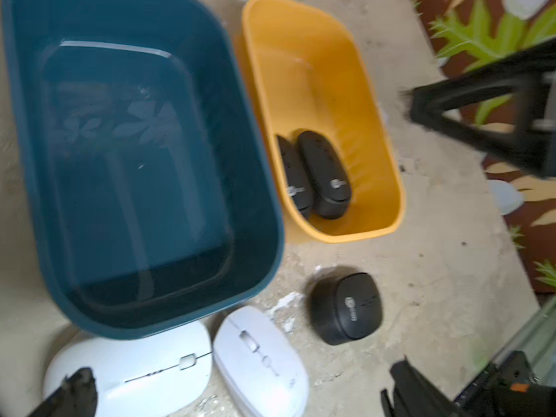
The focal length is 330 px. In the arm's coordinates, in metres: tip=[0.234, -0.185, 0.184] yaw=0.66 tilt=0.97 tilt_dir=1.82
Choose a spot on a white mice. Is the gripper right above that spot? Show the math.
White mice: pixel (134, 383)
Where the gripper would land: (137, 362)
Error right in the picture ≈ -0.001 m
Error up in the picture ≈ -0.011 m
Picture right, in the arm's axes = (cos(yaw), sin(yaw)) = (cos(0.66), sin(0.66)) = (0.790, 0.613)
Picture up, in the arm's axes = (-sin(yaw), cos(yaw)) = (-0.613, 0.790)
Move = error right × picture right + error up × picture up = -0.001 × (0.790, 0.613) + (-0.011) × (-0.613, 0.790) = (0.006, -0.009) m
New position = tip + move = (0.234, -0.185) + (0.006, -0.009) = (0.240, -0.194) m
Length of the move = √(0.006² + (-0.009)²) = 0.011 m
Lined up (within 0.02 m)? 0.011 < 0.02, so yes
